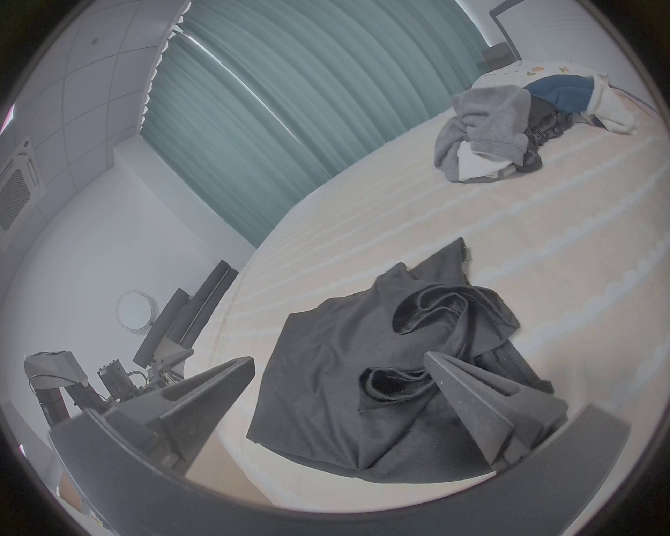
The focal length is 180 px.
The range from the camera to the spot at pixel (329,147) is 136 centimetres.
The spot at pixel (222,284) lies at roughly 213 centimetres from the camera.
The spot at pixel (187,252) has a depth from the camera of 201 centimetres.
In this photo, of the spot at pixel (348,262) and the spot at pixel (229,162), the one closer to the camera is the spot at pixel (348,262).
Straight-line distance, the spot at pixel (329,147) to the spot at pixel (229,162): 115 centimetres.
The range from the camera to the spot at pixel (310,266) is 44 centimetres.
